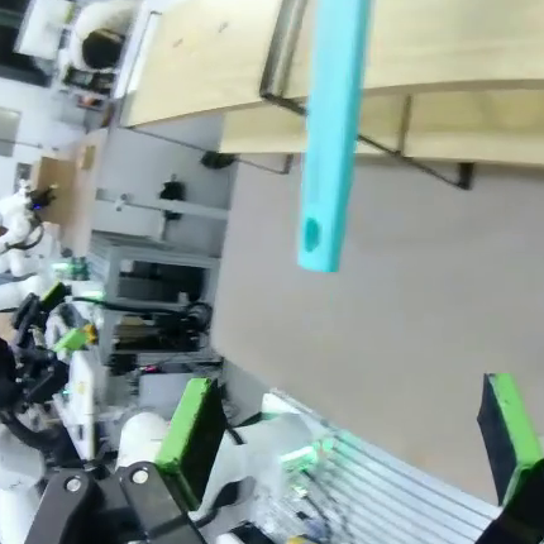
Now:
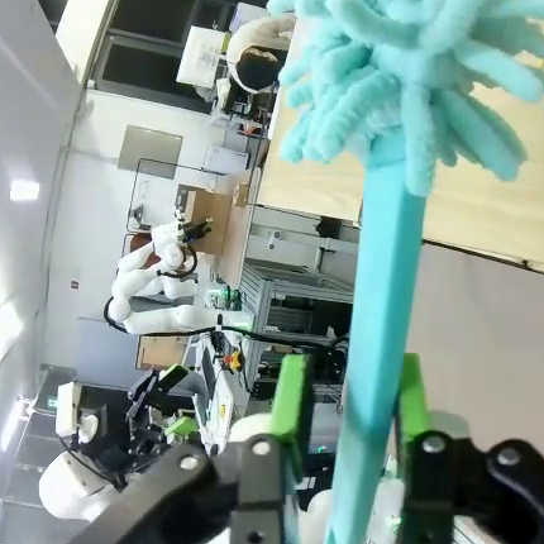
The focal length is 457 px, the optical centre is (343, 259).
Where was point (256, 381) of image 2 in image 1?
[111, 354]
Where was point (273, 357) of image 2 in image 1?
[126, 331]
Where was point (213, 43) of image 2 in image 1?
[56, 13]
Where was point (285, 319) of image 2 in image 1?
[134, 289]
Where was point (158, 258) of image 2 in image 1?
[6, 229]
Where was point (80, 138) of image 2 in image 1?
out of view
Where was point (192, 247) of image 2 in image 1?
[39, 216]
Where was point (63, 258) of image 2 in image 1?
out of view
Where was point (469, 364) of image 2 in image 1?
[338, 277]
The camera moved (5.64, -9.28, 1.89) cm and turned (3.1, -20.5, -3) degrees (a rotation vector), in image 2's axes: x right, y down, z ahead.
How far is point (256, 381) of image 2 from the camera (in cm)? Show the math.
Match in image 1: (111, 354)
Lens distortion: too large to triangulate
Depth by eye ~ 242.4 cm
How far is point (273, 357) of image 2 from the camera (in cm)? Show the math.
Match in image 1: (126, 331)
Lens distortion: too large to triangulate
Depth by eye ~ 270.9 cm
